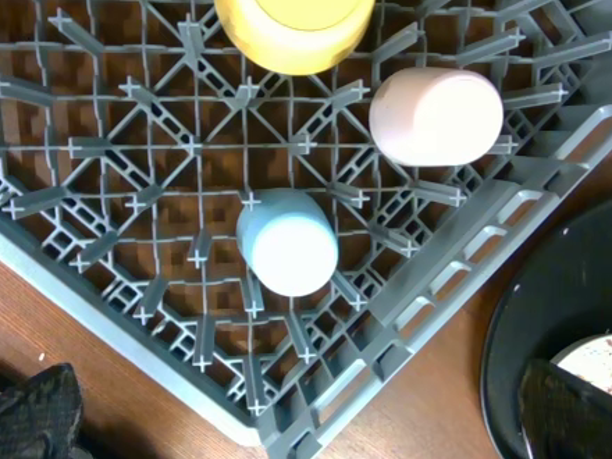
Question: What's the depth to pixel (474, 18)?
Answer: 0.389 metres

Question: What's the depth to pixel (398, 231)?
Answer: 0.369 metres

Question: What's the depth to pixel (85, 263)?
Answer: 0.337 metres

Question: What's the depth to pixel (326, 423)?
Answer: 0.347 metres

